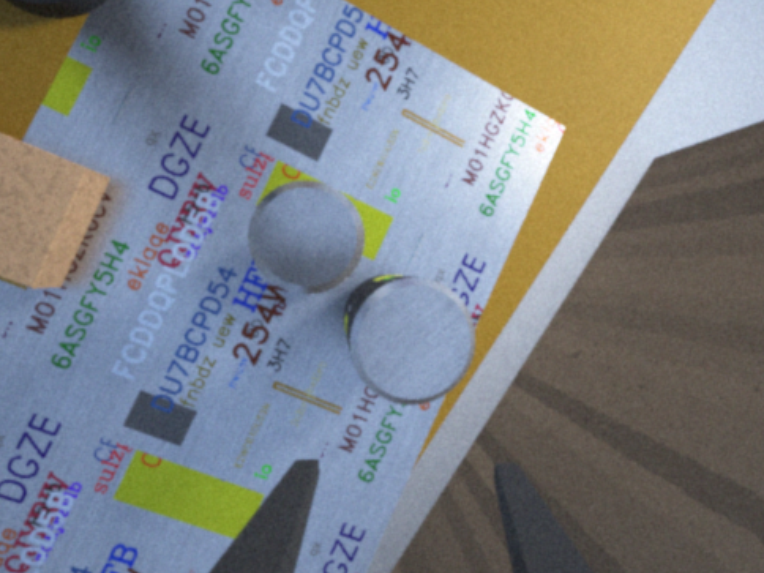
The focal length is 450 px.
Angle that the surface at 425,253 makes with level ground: 0°
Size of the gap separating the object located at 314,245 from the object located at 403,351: 0.014 m
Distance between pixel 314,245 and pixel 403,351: 0.069 m
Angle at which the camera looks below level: 83°
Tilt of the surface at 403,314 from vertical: 90°
